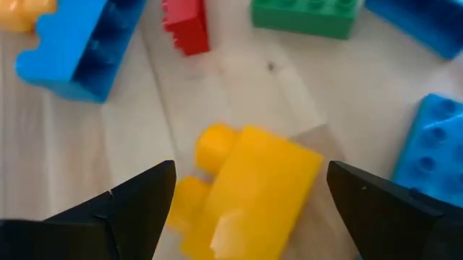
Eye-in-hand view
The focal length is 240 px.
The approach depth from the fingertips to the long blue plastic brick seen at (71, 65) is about 57mm.
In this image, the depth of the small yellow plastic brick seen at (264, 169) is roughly 109mm.
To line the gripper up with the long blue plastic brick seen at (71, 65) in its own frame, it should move 114mm to the left and 45mm up.
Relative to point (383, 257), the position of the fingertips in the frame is higher.
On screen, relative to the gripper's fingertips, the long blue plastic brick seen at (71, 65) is higher.
